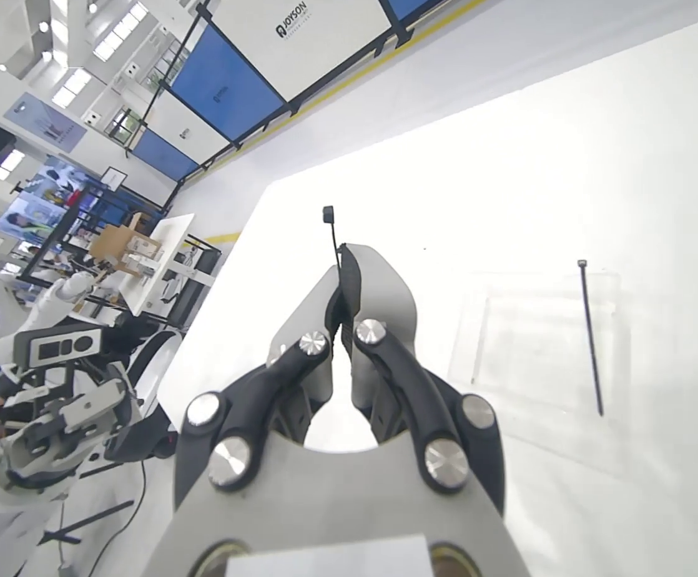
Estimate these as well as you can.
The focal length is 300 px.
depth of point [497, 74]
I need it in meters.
approx. 1.261 m
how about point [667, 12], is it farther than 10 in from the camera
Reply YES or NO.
YES
